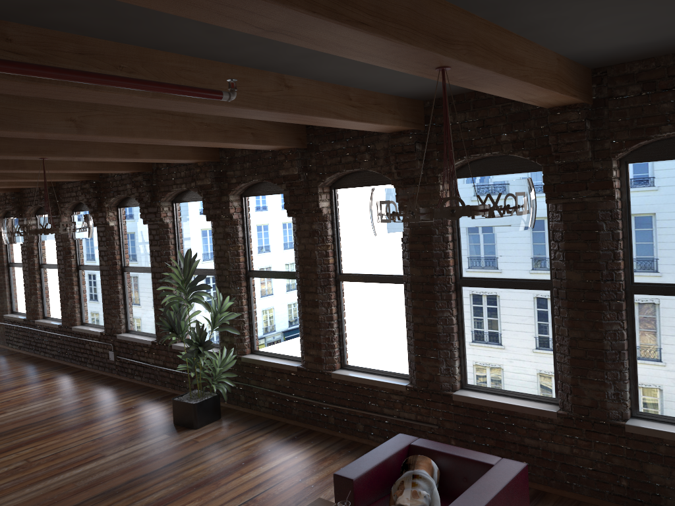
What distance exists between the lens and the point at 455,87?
4.79 metres

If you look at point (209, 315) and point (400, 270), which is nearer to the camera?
point (400, 270)

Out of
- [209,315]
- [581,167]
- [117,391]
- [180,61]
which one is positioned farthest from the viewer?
[117,391]

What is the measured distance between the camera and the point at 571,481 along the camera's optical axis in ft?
15.5

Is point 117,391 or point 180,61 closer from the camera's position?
point 180,61

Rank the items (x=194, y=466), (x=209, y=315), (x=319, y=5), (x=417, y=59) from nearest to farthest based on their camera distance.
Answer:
(x=319, y=5) → (x=417, y=59) → (x=194, y=466) → (x=209, y=315)

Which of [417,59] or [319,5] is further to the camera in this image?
[417,59]

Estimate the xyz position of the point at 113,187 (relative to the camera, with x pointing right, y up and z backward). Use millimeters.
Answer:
(-3408, 586, -8866)

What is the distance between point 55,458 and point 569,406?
5182mm

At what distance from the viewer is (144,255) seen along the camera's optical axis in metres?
8.85

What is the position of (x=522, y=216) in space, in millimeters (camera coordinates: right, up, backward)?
(825, 43, -2606)

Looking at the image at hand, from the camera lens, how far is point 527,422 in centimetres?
494

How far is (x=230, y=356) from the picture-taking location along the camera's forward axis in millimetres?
7171

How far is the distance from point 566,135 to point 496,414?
247 cm

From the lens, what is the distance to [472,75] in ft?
10.2

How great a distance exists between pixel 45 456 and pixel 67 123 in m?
3.94

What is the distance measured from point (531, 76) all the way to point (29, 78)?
2699 mm

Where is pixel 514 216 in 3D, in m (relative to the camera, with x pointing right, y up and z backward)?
(0.78, 0.04, -2.57)

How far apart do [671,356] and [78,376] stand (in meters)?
8.49

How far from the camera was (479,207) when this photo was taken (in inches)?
98.9

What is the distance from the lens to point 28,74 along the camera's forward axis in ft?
6.89

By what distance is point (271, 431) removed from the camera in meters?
6.57

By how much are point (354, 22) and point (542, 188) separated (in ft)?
10.7
